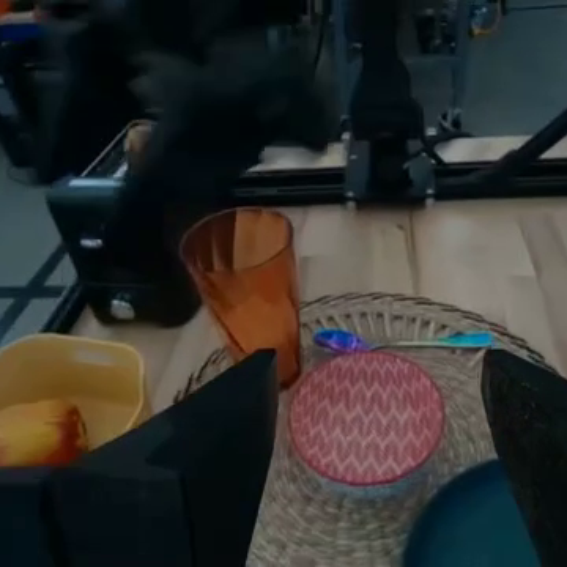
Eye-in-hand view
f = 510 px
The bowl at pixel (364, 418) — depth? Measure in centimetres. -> 38.8
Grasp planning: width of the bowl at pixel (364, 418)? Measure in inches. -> 4.6
